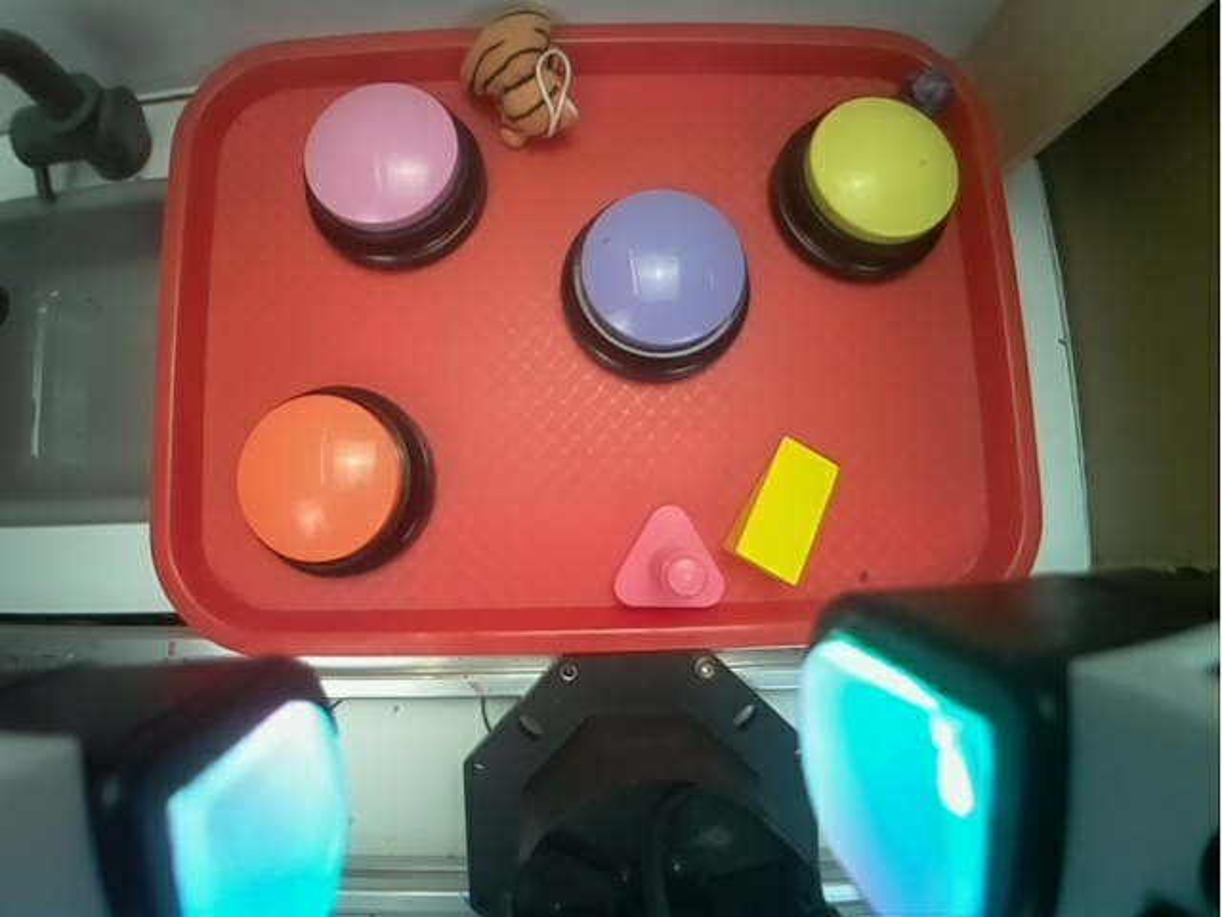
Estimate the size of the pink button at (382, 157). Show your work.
Physical size ≈ 6.9 cm
Opposite edges: (304, 157), (457, 157)
Size in pixels = 457 - 304 = 153 px
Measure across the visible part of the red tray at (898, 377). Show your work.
Physical size ≈ 40.2 cm
Opposite edges: (159, 347), (1020, 332)
Size in pixels = √((1020 - 159)² + (347 - 332)²) = 861 px
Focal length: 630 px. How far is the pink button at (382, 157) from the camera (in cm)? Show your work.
Distance = focal length · physical size / size in pixels = 630 · 6.9 / 153 = 28.4 cm
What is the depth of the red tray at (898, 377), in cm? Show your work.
Distance = focal length · physical size / size in pixels = 630 · 40.2 / 861 = 29.4 cm
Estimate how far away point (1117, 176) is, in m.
0.272
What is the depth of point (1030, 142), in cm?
28.5
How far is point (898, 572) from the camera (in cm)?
28.8
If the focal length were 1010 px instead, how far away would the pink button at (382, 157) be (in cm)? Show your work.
Distance = focal length · physical size / size in pixels = 1010 · 6.9 / 153 = 45.5 cm
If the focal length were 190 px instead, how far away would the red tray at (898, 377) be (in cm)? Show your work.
Distance = focal length · physical size / size in pixels = 190 · 40.2 / 861 = 8.9 cm
